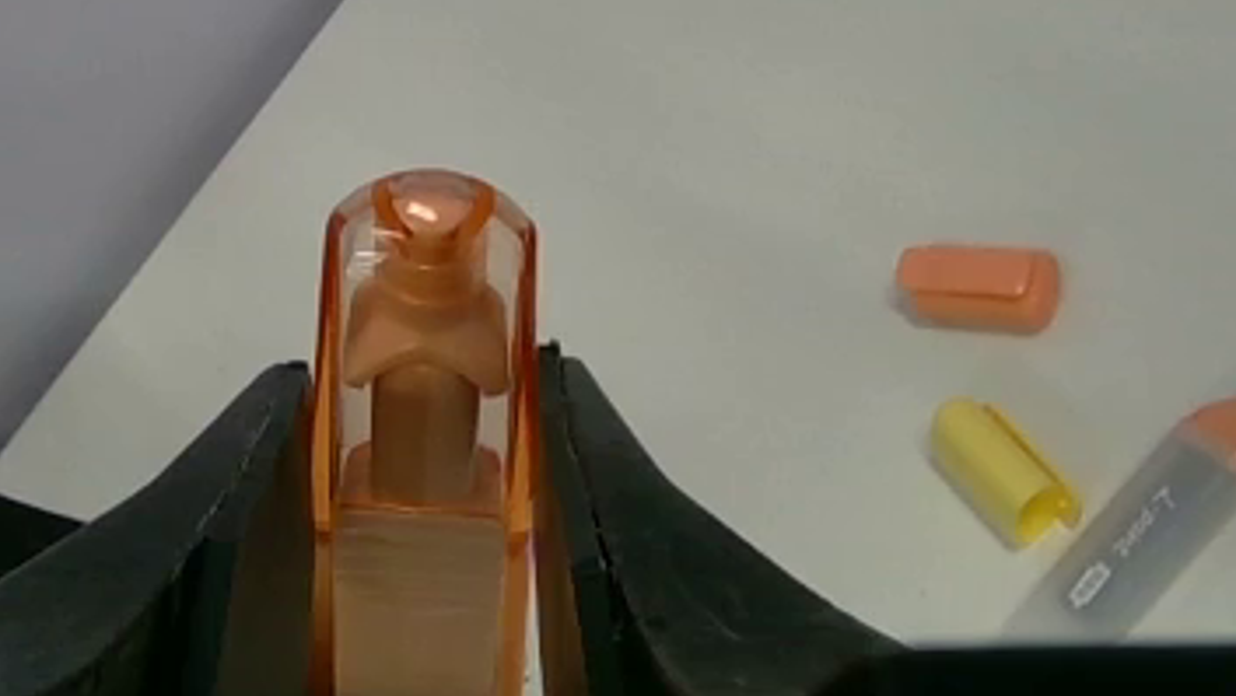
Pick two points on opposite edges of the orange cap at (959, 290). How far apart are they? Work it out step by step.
True span ≈ 4.6 cm
Opposite edges: (898, 290), (1059, 290)
Apparent span = 1059 - 898 = 161 px
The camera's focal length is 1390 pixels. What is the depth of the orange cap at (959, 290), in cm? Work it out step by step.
Distance from the camera = focal length · true span / apparent span = 1390 · 4.6 / 161 = 39.7 cm
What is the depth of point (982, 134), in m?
0.448
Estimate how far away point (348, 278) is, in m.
0.136
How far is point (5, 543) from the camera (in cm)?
18.8
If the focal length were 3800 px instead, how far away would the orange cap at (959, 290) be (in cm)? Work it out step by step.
Distance from the camera = focal length · true span / apparent span = 3800 · 4.6 / 161 = 108.6 cm
